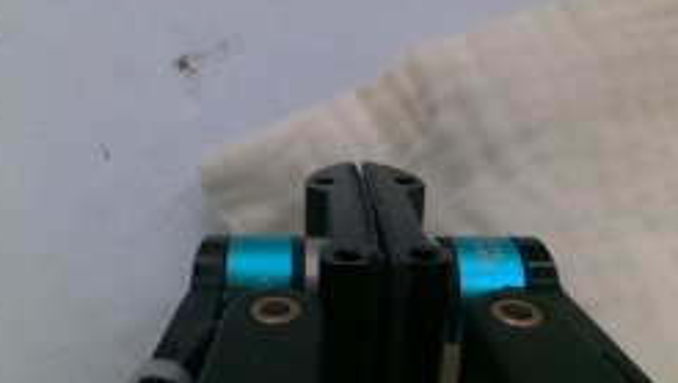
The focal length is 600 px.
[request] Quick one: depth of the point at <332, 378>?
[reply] 79 mm.
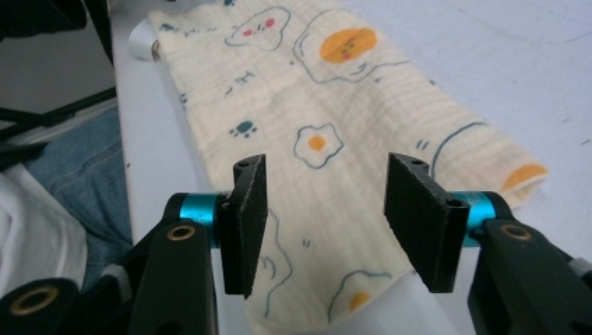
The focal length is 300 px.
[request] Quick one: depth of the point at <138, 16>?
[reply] 325 mm.
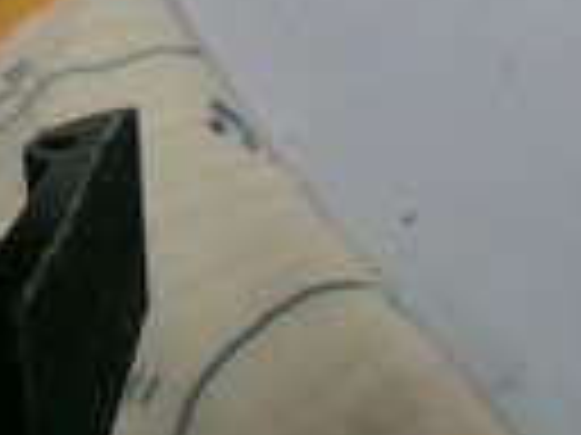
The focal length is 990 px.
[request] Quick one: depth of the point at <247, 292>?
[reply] 138 mm.
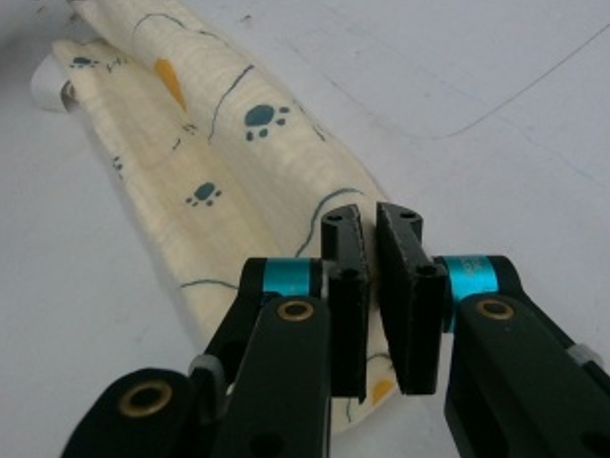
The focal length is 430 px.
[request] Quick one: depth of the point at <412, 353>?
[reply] 79 mm.
